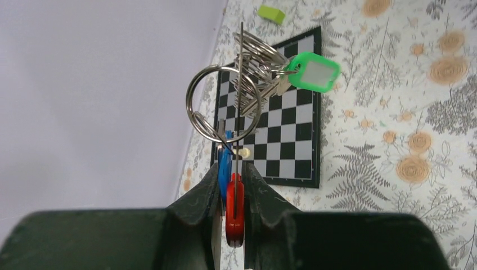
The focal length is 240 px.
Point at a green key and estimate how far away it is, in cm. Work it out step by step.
Position in the image: (315, 78)
Edge pixels: (304, 88), (319, 55)
Apparent size = √((319 − 304)² + (88 − 55)²) = 36 px
Physical size ≈ 2.2 cm
Distance = focal length × physical size / apparent size = 240 × 2.2 / 36 = 14.7 cm
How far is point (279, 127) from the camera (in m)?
0.50
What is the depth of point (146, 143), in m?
0.72
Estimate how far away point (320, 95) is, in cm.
45.9
